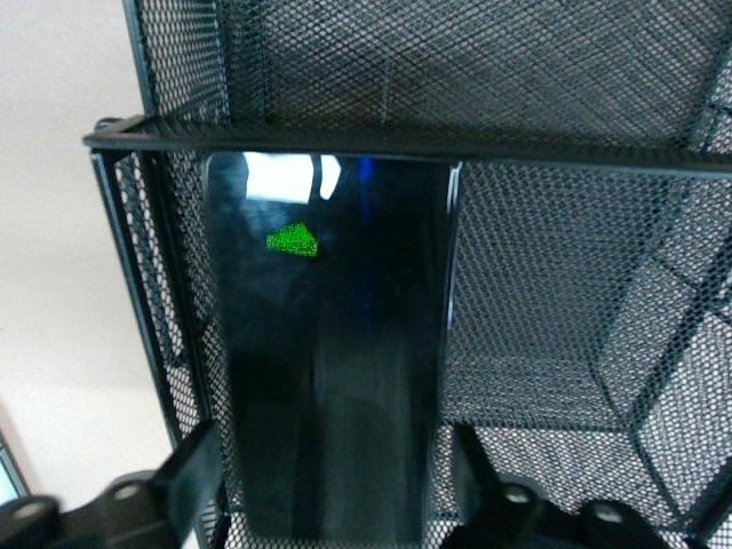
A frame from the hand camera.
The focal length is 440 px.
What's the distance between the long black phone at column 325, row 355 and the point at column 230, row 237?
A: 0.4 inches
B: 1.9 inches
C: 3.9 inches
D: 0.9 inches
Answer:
B
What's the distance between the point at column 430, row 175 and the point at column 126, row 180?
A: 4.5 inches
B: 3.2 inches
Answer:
B
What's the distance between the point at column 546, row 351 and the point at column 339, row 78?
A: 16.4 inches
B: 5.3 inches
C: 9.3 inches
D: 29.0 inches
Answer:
C
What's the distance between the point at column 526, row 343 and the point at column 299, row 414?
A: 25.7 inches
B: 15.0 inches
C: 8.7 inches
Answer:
C
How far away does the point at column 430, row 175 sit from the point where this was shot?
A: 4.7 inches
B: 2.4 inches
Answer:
A
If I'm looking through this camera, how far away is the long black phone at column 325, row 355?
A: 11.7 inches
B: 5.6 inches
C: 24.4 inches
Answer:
B
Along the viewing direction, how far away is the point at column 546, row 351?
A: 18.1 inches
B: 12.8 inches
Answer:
B
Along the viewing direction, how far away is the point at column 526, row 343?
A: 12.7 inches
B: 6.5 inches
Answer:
A
